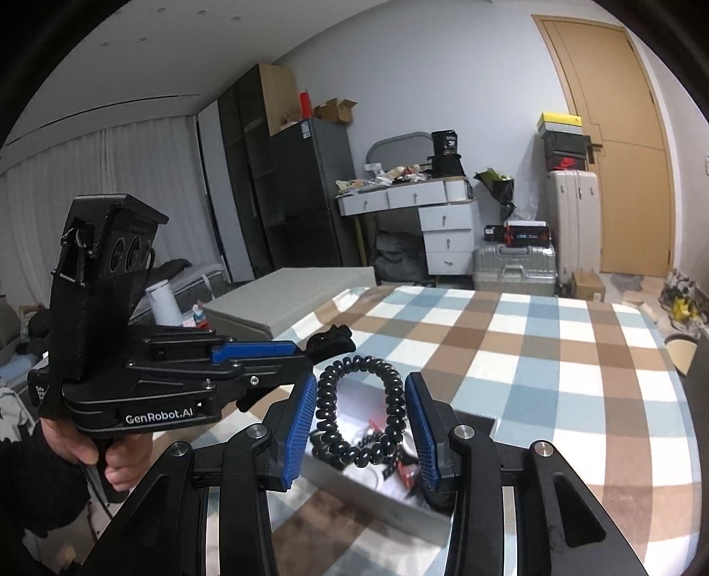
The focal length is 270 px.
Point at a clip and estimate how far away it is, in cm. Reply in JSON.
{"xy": [332, 338], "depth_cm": 17.1}
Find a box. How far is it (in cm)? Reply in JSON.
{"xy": [373, 498], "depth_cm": 15.7}
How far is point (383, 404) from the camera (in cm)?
25.6
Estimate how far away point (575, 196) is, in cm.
105.7
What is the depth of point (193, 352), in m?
0.16
